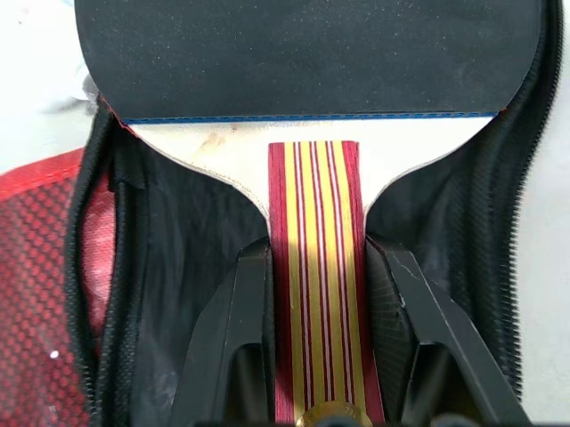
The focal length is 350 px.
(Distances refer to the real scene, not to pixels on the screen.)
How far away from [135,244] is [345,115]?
0.284 feet

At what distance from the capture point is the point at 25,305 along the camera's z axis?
0.128 metres

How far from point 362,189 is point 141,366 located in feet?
0.310

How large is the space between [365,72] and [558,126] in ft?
0.257

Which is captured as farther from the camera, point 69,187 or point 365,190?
point 69,187

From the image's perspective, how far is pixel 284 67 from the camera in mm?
106

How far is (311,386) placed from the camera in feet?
0.261

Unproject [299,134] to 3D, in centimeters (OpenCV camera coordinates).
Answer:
(0.6, -2.3, 10.4)

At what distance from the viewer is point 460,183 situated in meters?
0.123

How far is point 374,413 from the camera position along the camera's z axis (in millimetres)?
81

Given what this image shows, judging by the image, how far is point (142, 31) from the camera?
0.351 ft

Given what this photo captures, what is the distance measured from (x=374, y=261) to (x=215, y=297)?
37 mm

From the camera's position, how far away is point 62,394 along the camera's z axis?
119 mm

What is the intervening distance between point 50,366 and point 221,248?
7.3 centimetres

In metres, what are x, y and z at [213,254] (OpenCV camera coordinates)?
(-0.024, 0.015, 0.127)

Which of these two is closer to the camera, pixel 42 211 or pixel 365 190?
pixel 365 190

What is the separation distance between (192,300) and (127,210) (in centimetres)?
4.1

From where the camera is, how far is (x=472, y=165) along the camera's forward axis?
0.406 feet

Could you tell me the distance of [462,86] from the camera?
10.9 cm

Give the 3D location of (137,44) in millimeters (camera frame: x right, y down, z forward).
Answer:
(-44, -52, 106)
